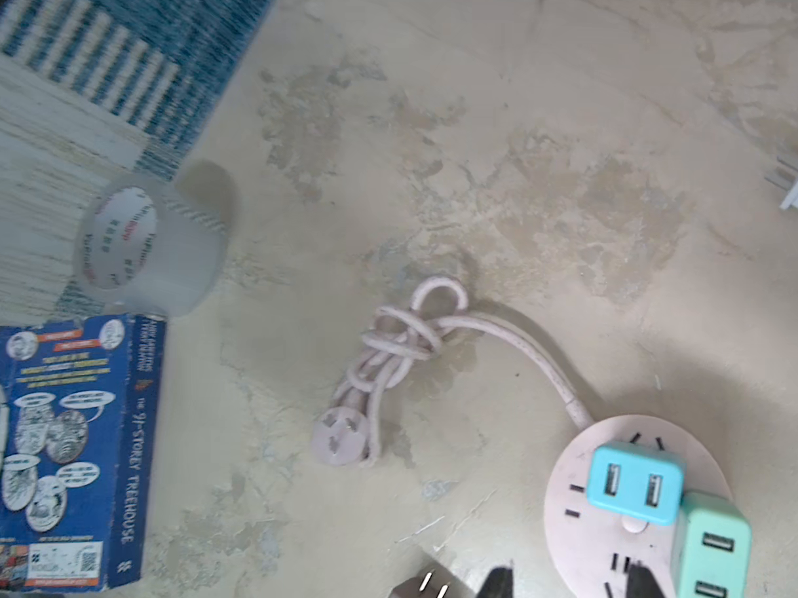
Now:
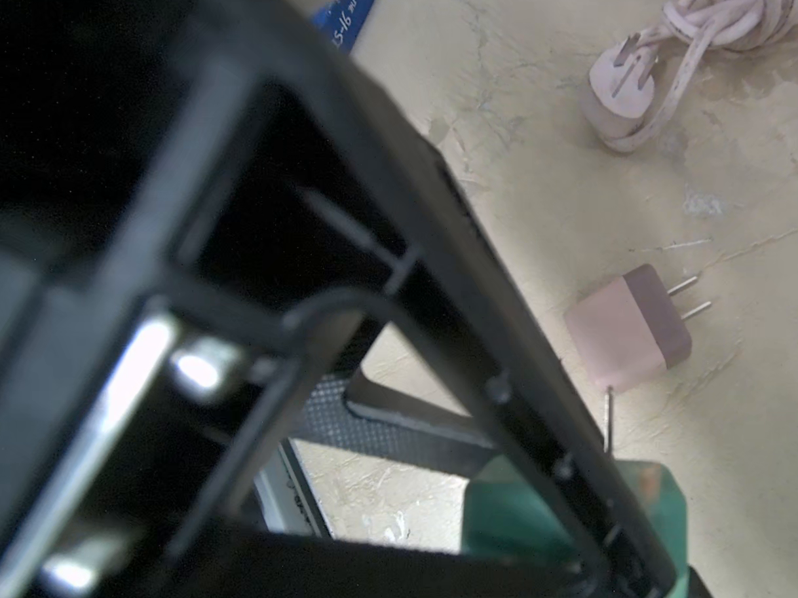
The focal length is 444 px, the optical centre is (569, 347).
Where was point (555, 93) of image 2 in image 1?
[312, 426]
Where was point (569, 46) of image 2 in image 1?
[311, 383]
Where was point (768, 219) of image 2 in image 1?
[476, 487]
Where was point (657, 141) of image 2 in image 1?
[389, 448]
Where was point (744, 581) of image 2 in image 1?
out of view
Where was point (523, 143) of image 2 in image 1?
[301, 475]
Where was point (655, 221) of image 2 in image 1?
[405, 513]
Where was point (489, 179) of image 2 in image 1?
[286, 514]
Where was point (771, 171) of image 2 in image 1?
[468, 448]
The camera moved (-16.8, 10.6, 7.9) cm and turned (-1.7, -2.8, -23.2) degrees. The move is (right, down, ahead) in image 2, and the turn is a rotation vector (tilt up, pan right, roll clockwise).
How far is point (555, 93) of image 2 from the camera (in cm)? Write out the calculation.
Same point in image 1: (312, 426)
Lens distortion: small, but non-square pixels can throw off triangulation
Depth by eye: about 25.4 cm
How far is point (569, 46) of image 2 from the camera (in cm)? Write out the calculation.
Same point in image 1: (311, 383)
Lens distortion: small, but non-square pixels can throw off triangulation
Depth by eye: about 25.8 cm
